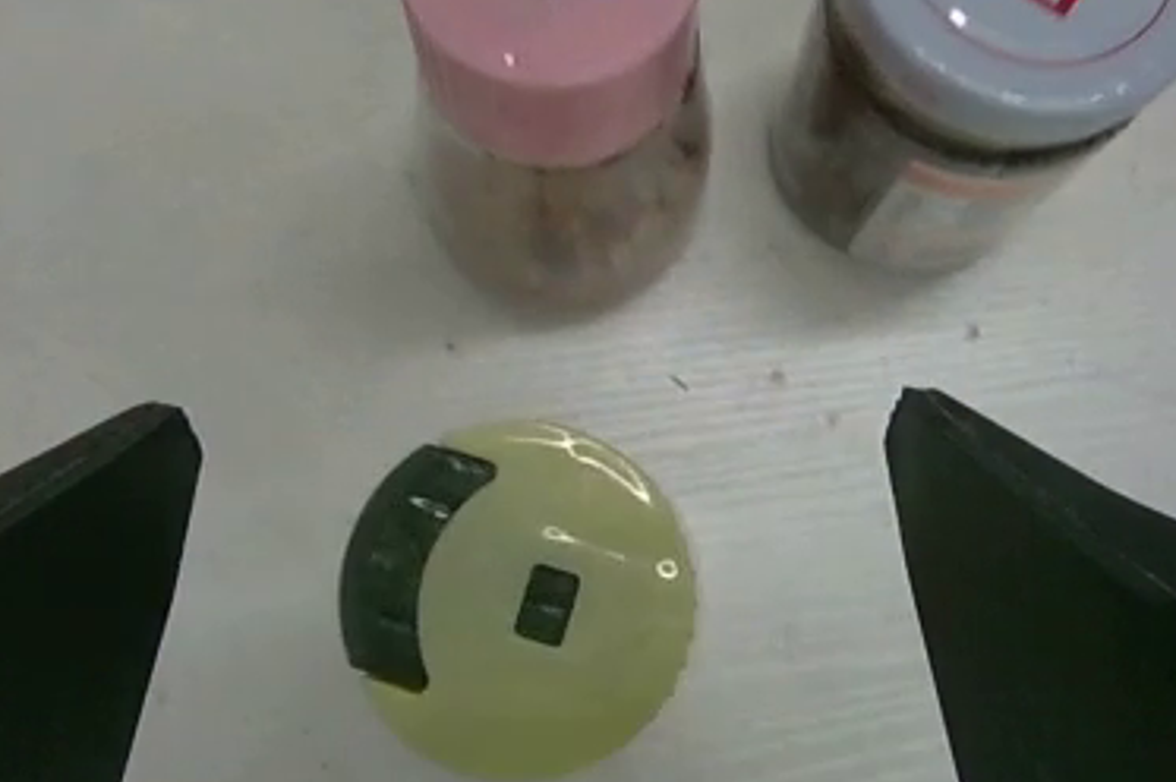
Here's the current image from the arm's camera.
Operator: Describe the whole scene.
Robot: Three lidded containers stand on a pale, lightly grained surface with a few small specks on it. One has a pink lid, one a pale grey lid, and the nearest a yellow-green lid with dark openings. The two black fingers of a gripper reach in from the left and right edges.
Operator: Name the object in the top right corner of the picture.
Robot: It is a jar with a pale grey lid and a label on its side.
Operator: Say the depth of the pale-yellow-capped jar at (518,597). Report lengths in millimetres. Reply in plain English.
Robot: The distance from the camera to the pale-yellow-capped jar at (518,597) is 159 mm.
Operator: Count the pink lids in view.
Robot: One
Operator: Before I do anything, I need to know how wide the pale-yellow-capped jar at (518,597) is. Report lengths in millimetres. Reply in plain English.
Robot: The width of the pale-yellow-capped jar at (518,597) is 46 mm.
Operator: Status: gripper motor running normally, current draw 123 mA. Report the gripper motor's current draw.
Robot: 123 mA
